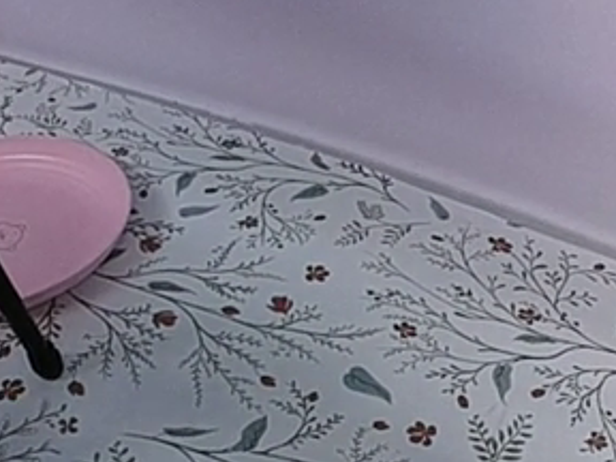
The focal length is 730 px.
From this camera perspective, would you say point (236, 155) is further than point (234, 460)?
Yes

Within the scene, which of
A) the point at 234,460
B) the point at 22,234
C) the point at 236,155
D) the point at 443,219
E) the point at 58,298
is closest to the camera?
the point at 234,460

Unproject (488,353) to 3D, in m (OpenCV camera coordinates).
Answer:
(0.114, 0.076, 0.443)

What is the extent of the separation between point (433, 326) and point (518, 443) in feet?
0.330

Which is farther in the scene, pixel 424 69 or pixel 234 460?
pixel 424 69

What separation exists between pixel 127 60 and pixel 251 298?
0.339m

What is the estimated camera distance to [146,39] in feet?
2.191

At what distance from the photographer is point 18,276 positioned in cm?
45.6

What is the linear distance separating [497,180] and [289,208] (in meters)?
0.174

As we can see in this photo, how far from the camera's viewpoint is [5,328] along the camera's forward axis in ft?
1.399

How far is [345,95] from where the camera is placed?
60.8cm

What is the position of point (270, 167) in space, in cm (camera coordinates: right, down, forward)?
(-3.0, -5.1, 58.8)

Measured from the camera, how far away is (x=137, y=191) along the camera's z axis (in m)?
0.550

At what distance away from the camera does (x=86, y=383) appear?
0.398 meters

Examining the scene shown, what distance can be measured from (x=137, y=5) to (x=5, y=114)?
15.9 centimetres

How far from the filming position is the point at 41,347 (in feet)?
1.239

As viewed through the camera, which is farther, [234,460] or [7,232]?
[7,232]

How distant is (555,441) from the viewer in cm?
39.1

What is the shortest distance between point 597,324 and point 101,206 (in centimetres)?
35.8

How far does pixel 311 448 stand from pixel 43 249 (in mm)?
235

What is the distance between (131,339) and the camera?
428 mm

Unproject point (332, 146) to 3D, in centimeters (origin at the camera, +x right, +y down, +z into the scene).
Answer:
(2.1, -7.3, 62.5)

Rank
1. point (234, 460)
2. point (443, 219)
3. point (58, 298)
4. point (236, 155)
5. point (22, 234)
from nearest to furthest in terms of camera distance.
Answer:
point (234, 460), point (58, 298), point (22, 234), point (443, 219), point (236, 155)
